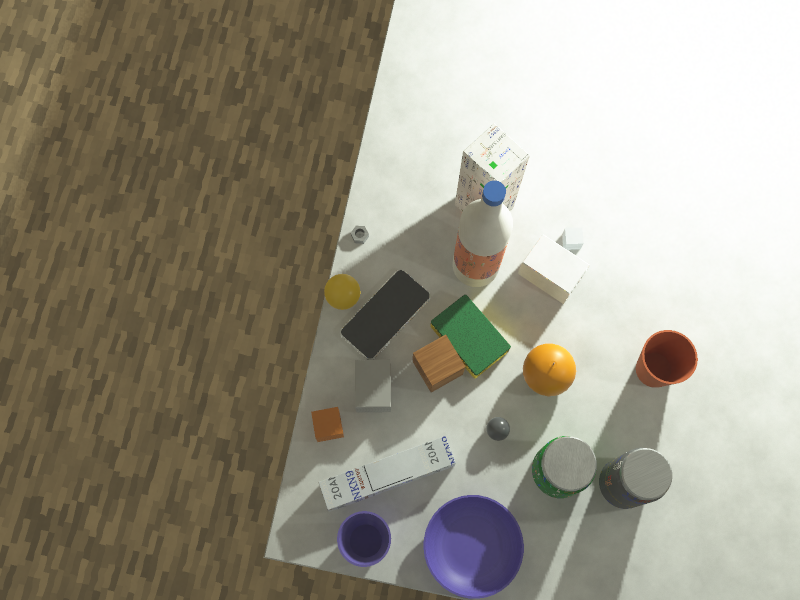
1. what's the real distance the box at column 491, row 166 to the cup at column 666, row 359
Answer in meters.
Approximately 0.42 metres
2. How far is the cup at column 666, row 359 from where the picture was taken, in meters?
Approximately 1.46 metres
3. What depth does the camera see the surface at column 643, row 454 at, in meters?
Approximately 1.28 metres
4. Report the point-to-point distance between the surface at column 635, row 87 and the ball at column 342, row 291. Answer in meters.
Approximately 0.63 metres
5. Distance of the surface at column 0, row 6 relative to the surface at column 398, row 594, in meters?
Approximately 1.75 metres
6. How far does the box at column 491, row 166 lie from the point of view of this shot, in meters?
Approximately 1.34 metres
